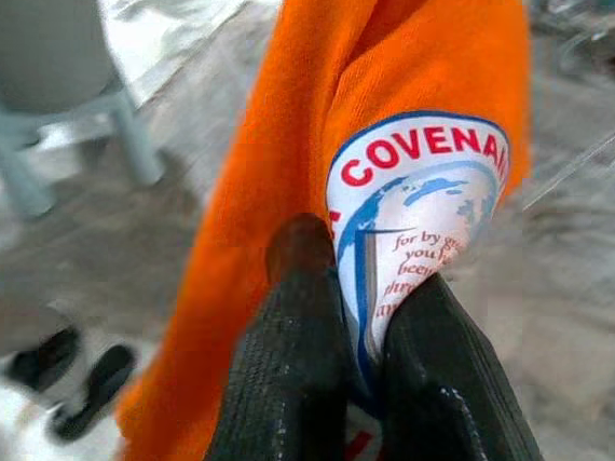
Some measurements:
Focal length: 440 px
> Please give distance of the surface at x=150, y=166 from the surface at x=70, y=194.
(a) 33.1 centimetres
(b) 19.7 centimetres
b
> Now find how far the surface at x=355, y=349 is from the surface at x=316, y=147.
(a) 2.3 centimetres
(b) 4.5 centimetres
b
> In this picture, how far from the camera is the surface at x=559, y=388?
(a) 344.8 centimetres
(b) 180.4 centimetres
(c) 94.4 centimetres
c
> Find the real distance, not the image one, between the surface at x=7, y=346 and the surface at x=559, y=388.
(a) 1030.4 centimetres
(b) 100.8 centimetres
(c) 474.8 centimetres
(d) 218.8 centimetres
b
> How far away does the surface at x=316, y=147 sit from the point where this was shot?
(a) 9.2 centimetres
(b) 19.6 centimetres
a
